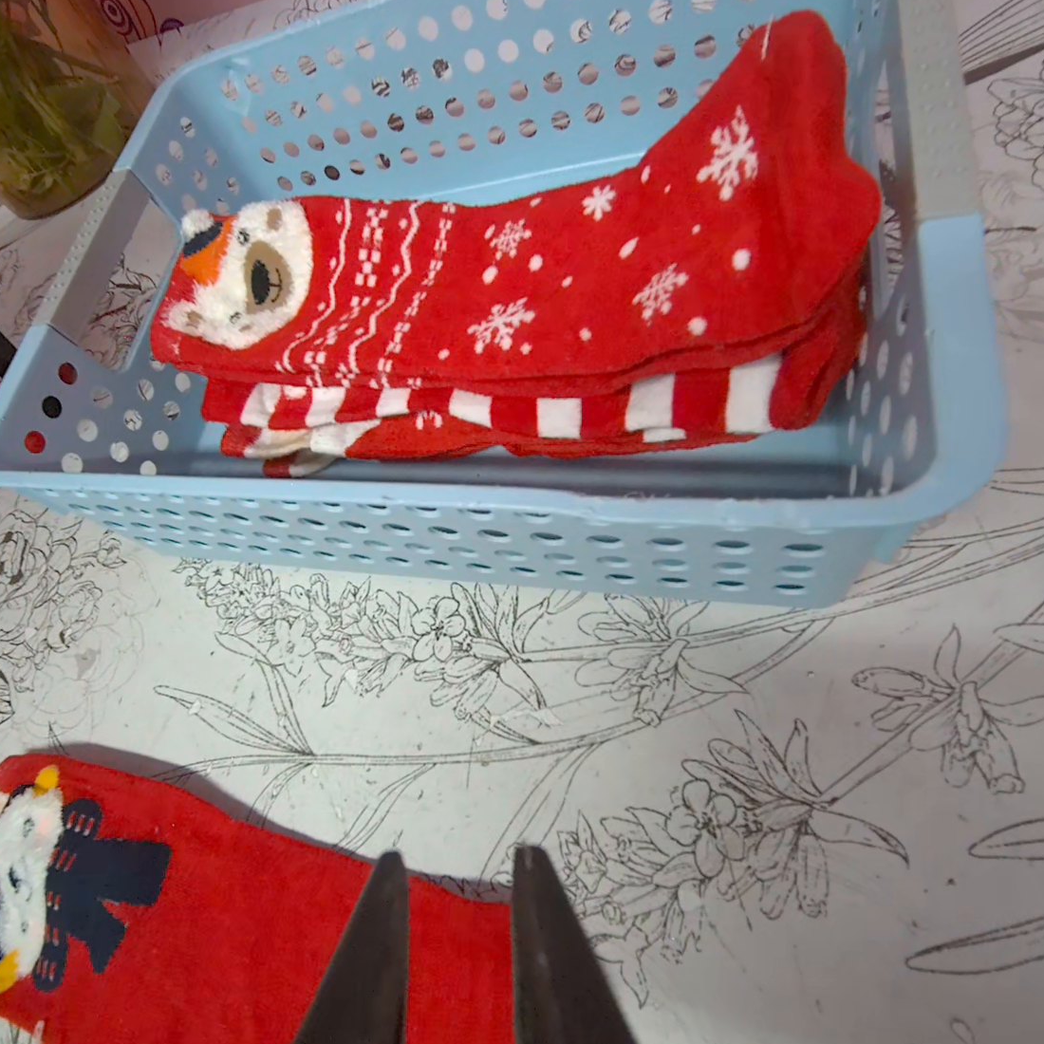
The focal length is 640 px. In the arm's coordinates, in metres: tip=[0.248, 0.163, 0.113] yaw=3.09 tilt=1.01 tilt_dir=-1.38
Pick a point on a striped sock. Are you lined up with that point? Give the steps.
Striped sock: pixel (548, 413)
Spot straight below the gripper: (594, 897)
Offset right in the image ≈ 0.005 m (as if seen from straight overhead; perspective puts the point's pixel left of the landing spot)
Offset up in the image ≈ 0.128 m
Image right, in the arm's axes = (cos(yaw), sin(yaw)) = (cos(3.09), sin(3.09)) = (-0.999, 0.052)
Image up, in the arm's axes = (-sin(yaw), cos(yaw)) = (-0.052, -0.999)
Move = offset right × image right + offset up × image up = 0.005 × (-0.999, 0.052) + 0.128 × (-0.052, -0.999) = (-0.012, -0.128) m
Goal = tip + move = (0.248, 0.163) + (-0.012, -0.128) = (0.236, 0.035) m
Distance to move = √((-0.012)² + (-0.128)²) = 0.129 m
Lined up (within 0.02 m)? 0.129 ≥ 0.02, so no
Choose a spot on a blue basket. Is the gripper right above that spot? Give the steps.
Blue basket: pixel (451, 514)
Spot straight below the gripper: (594, 897)
Offset right in the image ≈ -0.015 m
Offset up in the image ≈ 0.080 m
Image right, in the arm's axes = (cos(yaw), sin(yaw)) = (cos(3.09), sin(3.09)) = (-0.999, 0.052)
Image up, in the arm's axes = (-sin(yaw), cos(yaw)) = (-0.052, -0.999)
Move = offset right × image right + offset up × image up = -0.015 × (-0.999, 0.052) + 0.080 × (-0.052, -0.999) = (0.011, -0.081) m
Goal = tip + move = (0.248, 0.163) + (0.011, -0.081) = (0.259, 0.082) m
Distance to move = √(0.011² + (-0.081)²) = 0.082 m
Lined up (within 0.02 m)? 0.082 ≥ 0.02, so no
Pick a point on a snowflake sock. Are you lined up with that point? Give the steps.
Snowflake sock: pixel (548, 291)
Spot straight below the gripper: (594, 897)
Offset right in the image ≈ 0.013 m (as if seen from straight overhead; perspective puts the point's pixel left of the landing spot)
Offset up in the image ≈ 0.156 m
Image right, in the arm's axes = (cos(yaw), sin(yaw)) = (cos(3.09), sin(3.09)) = (-0.999, 0.052)
Image up, in the arm's axes = (-sin(yaw), cos(yaw)) = (-0.052, -0.999)
Move = offset right × image right + offset up × image up = 0.013 × (-0.999, 0.052) + 0.156 × (-0.052, -0.999) = (-0.021, -0.155) m
Goal = tip + move = (0.248, 0.163) + (-0.021, -0.155) = (0.227, 0.008) m
Distance to move = √((-0.021)² + (-0.155)²) = 0.156 m
Lined up (within 0.02 m)? 0.156 ≥ 0.02, so no
